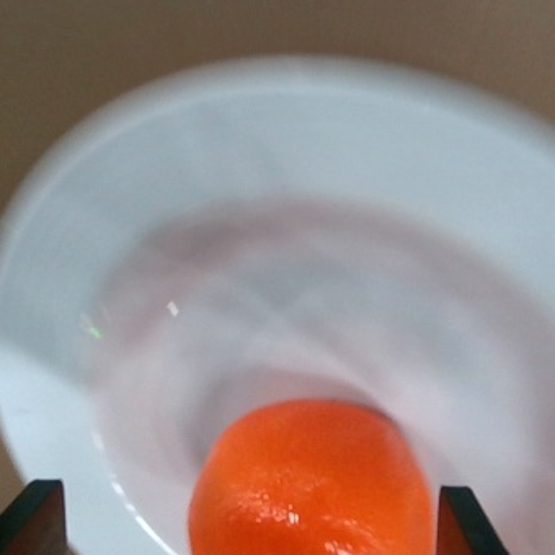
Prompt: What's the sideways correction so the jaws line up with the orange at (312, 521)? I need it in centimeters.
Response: right 1.6

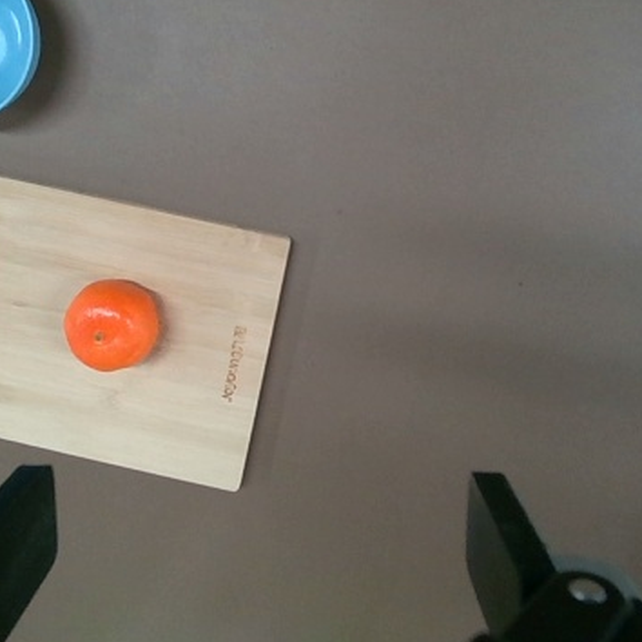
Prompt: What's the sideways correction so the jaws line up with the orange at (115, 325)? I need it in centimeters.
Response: left 14.2

